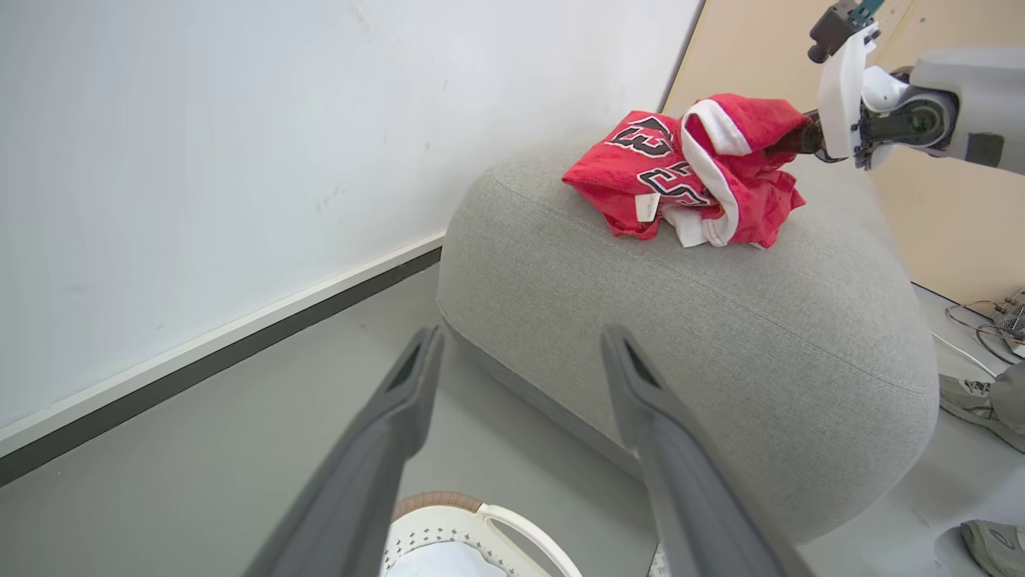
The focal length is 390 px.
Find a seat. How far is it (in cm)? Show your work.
Position in the image: (721, 336)
Edge pixels: (459, 205), (936, 398)
Apparent size = sqrt((936 - 459)^2 + (398 - 205)^2) = 515 px
Actual size: about 51.6 cm
Distance = focal length * actual size / apparent size = 390 * 51.6 / 515 = 39.1 cm
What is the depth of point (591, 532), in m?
0.488
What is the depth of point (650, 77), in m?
1.266
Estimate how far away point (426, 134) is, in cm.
64.1
